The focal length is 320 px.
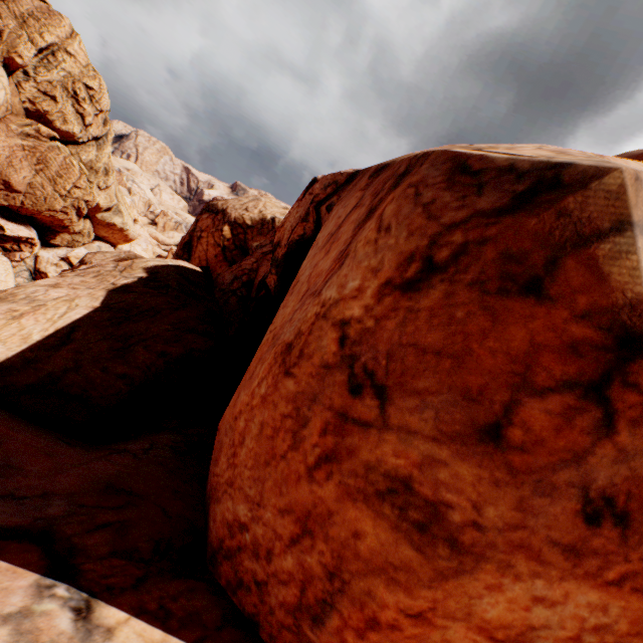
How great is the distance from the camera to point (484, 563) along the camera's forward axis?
301 centimetres

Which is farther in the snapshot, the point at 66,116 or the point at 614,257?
the point at 66,116

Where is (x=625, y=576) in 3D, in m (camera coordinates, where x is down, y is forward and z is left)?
(2.25, 2.83, -2.68)

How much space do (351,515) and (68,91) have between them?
2178 inches

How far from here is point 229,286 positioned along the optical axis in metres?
17.7

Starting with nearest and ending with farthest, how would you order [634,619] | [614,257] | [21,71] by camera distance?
[614,257]
[634,619]
[21,71]

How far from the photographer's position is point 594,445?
2.60m

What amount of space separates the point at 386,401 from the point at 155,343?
34.8ft

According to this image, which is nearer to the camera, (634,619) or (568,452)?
(568,452)

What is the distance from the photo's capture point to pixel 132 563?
4.77 metres

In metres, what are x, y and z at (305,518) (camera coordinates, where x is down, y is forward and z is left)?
(2.49, 4.06, 0.20)

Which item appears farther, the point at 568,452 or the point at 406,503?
the point at 406,503

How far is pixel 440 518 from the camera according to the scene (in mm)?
3064

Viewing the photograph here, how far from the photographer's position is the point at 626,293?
2.44 m

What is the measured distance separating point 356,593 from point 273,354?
10.5ft

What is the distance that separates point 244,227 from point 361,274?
18.6 m

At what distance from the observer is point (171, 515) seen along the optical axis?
250 inches

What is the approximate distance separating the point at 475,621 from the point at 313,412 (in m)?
2.60

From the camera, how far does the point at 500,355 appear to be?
277 centimetres

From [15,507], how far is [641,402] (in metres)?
7.93

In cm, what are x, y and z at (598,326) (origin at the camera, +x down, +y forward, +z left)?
(3, 249, -214)

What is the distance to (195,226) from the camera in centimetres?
2327

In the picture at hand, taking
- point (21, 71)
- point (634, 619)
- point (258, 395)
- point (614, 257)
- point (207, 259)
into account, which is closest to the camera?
point (614, 257)
